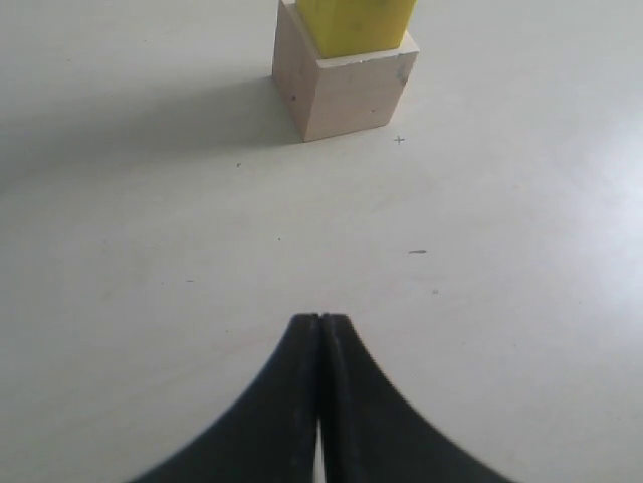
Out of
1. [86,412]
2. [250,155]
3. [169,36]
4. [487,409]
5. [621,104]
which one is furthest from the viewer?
[621,104]

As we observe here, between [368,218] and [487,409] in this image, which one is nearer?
[487,409]

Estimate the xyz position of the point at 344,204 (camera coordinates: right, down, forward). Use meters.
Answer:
(0.019, -0.011, 0.374)

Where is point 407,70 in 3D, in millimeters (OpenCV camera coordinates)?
(65, -110, 370)

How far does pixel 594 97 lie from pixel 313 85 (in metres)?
0.30

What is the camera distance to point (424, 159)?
1.342 ft

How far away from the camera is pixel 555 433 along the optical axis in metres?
0.31

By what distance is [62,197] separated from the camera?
341 mm

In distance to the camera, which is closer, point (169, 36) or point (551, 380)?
point (551, 380)

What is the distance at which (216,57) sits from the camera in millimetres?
431

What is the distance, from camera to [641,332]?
0.36 meters

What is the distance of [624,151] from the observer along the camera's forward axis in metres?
0.45

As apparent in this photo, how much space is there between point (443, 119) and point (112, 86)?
0.28 meters

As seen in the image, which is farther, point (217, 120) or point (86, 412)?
point (217, 120)

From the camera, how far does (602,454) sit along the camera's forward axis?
0.31m

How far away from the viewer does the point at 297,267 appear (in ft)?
1.12

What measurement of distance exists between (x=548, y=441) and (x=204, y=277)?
0.24 meters

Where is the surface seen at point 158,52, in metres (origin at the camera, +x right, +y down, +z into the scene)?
(-0.137, -0.141, 0.423)

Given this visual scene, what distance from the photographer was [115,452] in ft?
0.89

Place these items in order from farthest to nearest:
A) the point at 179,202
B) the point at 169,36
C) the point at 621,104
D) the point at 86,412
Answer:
the point at 621,104, the point at 169,36, the point at 179,202, the point at 86,412

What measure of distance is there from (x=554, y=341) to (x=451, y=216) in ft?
0.37

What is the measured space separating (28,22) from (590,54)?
1.739 feet

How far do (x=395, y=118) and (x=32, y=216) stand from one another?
28.6 cm
